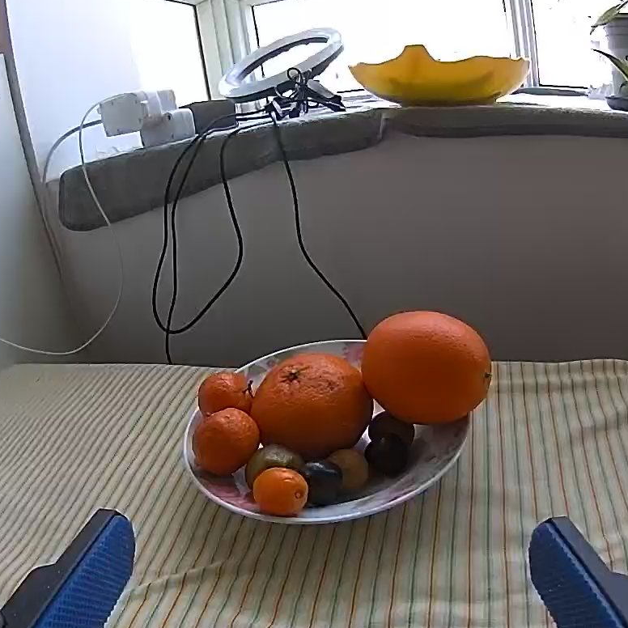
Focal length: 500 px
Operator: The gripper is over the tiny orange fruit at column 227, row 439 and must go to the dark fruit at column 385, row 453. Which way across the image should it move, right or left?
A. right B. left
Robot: A
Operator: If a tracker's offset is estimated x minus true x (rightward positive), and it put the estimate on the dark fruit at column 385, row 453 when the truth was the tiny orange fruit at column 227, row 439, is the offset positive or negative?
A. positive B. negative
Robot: A
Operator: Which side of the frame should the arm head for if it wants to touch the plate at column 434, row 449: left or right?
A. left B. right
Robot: B
